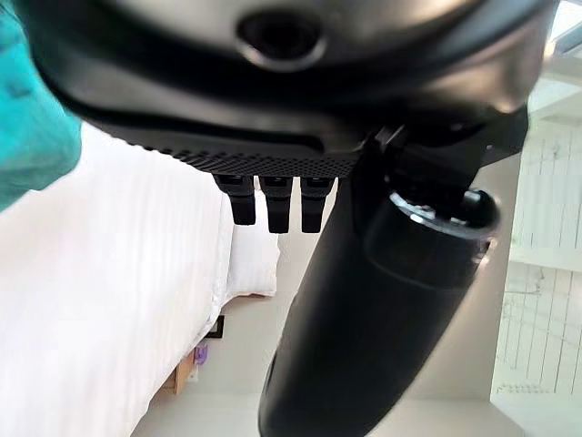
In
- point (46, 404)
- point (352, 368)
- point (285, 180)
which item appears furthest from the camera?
point (46, 404)

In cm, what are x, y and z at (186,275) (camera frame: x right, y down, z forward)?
(-29.1, 11.5, 68.5)

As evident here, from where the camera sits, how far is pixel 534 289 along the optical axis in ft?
5.821

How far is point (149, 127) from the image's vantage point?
60 millimetres

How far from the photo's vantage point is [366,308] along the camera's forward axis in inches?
2.94

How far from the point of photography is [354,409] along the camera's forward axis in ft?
0.287

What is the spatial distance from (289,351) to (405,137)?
0.075 meters

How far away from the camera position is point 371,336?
7.7cm

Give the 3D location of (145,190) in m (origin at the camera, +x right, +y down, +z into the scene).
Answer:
(-0.260, -0.063, 0.453)

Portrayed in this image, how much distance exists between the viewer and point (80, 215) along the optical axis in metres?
0.304

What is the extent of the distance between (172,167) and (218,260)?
451 mm

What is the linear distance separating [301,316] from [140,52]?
0.251 ft

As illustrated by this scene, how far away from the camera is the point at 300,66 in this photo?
4.8 centimetres

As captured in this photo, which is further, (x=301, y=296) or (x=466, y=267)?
(x=301, y=296)

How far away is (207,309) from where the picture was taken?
0.864 m

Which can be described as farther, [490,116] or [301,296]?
[301,296]

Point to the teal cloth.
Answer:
(33, 118)

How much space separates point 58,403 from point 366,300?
0.397 meters
